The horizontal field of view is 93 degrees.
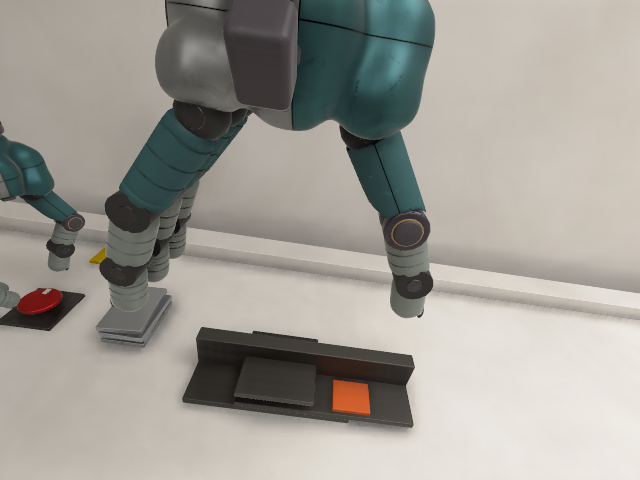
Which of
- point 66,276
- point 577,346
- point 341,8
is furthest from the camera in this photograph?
point 577,346

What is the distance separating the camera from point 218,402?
0.468m

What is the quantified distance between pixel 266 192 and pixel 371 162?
650 mm

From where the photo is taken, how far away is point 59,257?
557mm

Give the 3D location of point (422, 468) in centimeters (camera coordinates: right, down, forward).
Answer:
(14.9, 33.1, 44.3)

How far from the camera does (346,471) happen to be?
0.426m

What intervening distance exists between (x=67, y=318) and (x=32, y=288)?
0.128m

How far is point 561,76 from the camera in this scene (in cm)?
64.6

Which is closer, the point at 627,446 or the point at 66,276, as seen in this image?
the point at 627,446

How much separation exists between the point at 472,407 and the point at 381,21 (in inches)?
23.74

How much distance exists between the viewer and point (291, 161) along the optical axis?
772mm

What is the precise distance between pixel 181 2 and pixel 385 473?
1.808 feet

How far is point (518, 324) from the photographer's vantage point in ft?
2.401

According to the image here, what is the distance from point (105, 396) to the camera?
0.464 metres

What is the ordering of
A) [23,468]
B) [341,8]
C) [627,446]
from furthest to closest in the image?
1. [627,446]
2. [23,468]
3. [341,8]

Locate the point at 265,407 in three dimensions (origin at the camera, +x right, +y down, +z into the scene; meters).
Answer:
(-0.083, 0.256, 0.467)

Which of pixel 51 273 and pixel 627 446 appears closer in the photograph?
pixel 627 446

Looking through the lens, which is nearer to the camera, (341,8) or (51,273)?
(341,8)

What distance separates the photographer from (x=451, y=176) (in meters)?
0.773

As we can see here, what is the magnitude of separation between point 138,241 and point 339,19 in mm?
178

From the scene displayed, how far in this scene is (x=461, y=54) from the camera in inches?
24.97

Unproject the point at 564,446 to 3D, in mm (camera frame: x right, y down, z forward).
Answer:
(400, 338, 500)

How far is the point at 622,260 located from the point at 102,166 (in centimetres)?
146.7
